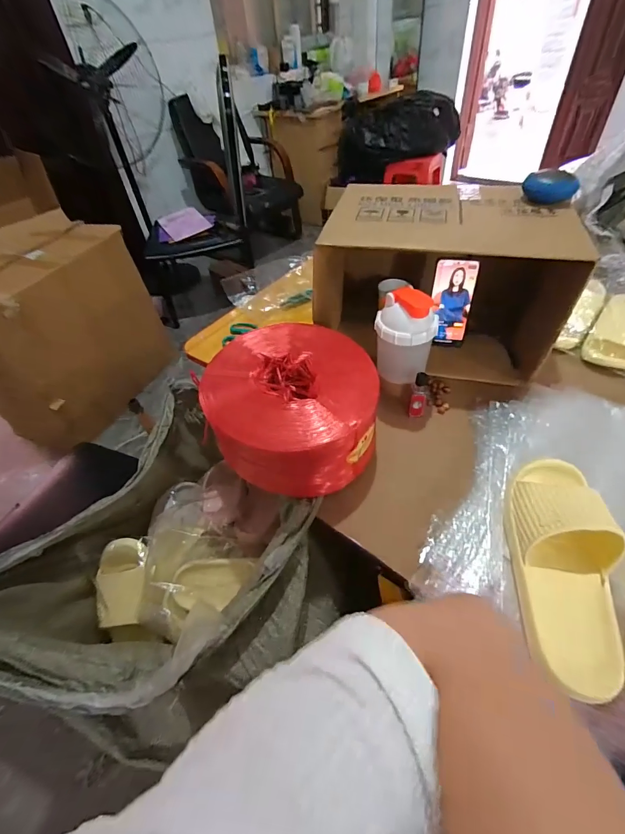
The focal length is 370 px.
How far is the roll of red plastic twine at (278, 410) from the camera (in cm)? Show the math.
Edge pixels: (198, 397), (379, 397)
Actual size ≈ 29.9 cm
Size in the image = 379 - 198 = 181 px
Depth = focal length * actual size / size in the image = 370 * 29.9 / 181 = 61.1 cm
